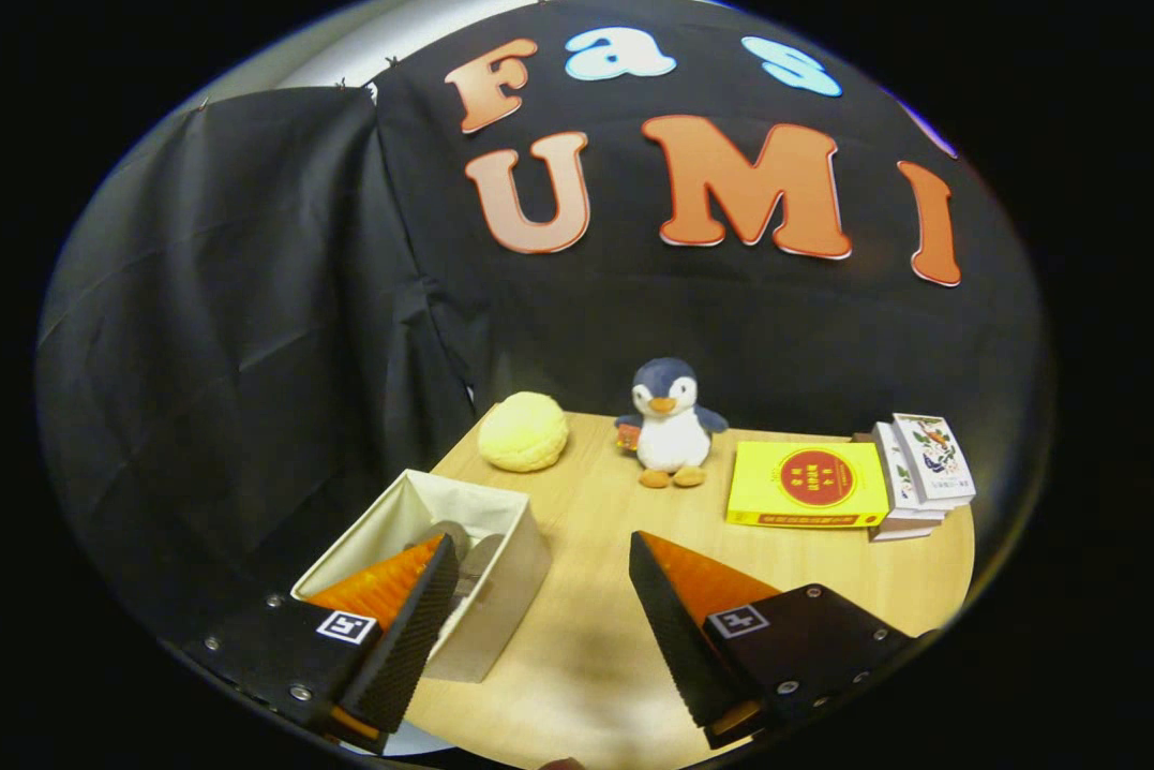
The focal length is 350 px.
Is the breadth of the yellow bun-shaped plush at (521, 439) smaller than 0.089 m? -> No.
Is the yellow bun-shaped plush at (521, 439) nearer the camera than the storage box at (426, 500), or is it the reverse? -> The storage box.
